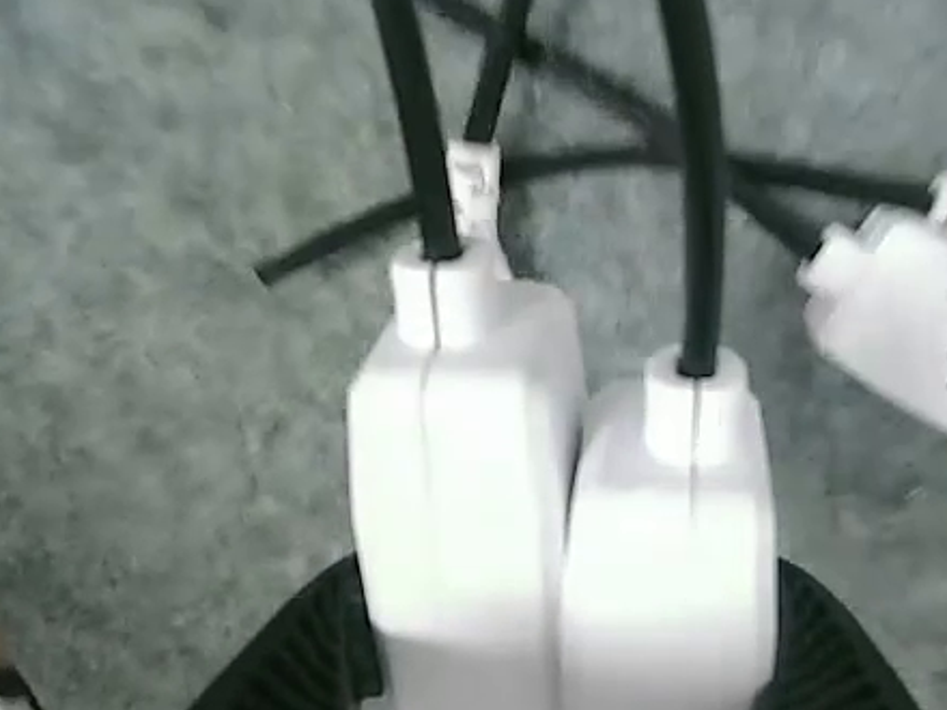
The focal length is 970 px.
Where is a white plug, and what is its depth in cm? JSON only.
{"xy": [465, 394], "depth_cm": 10.2}
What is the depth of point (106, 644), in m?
0.233
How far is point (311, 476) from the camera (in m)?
0.214
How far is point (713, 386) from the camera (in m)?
0.106
